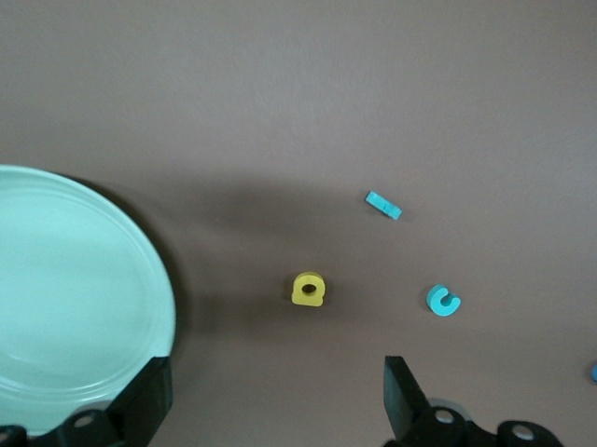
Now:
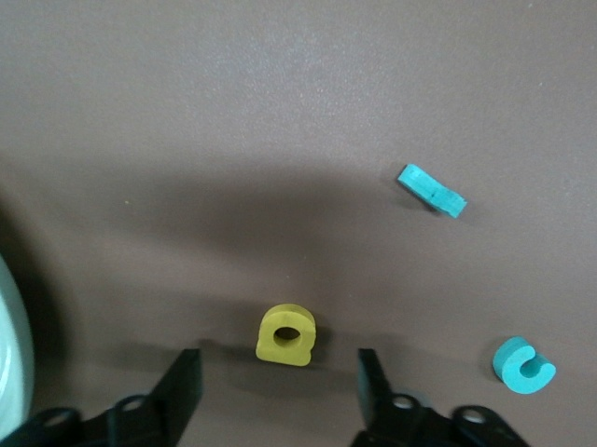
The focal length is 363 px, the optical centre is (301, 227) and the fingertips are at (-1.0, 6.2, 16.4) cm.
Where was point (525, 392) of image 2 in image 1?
[445, 315]
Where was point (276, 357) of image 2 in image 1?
[303, 302]
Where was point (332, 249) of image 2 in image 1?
[331, 238]
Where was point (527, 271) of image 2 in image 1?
[441, 246]
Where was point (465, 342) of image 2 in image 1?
[410, 289]
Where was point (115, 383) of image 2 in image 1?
[213, 320]
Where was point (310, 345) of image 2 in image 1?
[322, 294]
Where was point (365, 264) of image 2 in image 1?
[350, 247]
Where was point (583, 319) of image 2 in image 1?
[474, 271]
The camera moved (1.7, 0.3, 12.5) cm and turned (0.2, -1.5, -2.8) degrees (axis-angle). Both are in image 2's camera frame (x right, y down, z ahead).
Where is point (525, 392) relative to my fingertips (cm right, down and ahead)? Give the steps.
Same point in image 1: (445, 315)
Lens distortion: small
Without the rotation = (445, 315) rotated by (-0.2, 1.5, 2.8) degrees = (452, 325)
Disparity in x = 452 - 525 = -73 px
Pixels from centre = 452 - 301 = 151 px
Depth = (focal length * move right - pixels from centre * move ahead) / disparity = (363 * 1.7 - 151 * 12.5) / (-73) = (617.1 - 1887.5) / (-73) = -1270.4 / (-73) = 17.4 cm
Right of the camera ≈ 10.9 cm
Down from the camera ≈ 8.0 cm
Offset = (right, down, depth) - fingertips = (10.9, 8.0, 17.4) - (-1.0, 6.2, 16.4) = (11.9, 1.8, 1.0) cm
Would the fingertips close on that exact spot? no
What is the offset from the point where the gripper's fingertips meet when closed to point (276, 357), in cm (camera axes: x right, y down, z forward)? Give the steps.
Same point in image 1: (303, 302)
Lens distortion: small
Without the rotation = (303, 302) rotated by (-0.2, 1.5, 2.8) degrees = (309, 304)
Disparity in y = 304 - 357 = -53 px
Pixels from centre = 304 - 227 = 77 px
Depth = (focal length * move down - pixels from centre * move ahead) / disparity = (363 * 0.3 - 77 * 12.5) / (-53) = (108.9 - 962.5) / (-53) = -853.6 / (-53) = 16.1 cm
Right of the camera = (x - centre x) * depth / focal length = (276 - 301) * 16.1 / 363 = -1.1 cm
Down from the camera = (y - centre y) * depth / focal length = (357 - 227) * 16.1 / 363 = 5.8 cm
Offset = (right, down, depth) - fingertips = (-1.1, 5.8, 16.1) - (-1.0, 6.2, 16.4) = (-0.1, -0.4, -0.3) cm
Would the fingertips close on that exact spot? yes
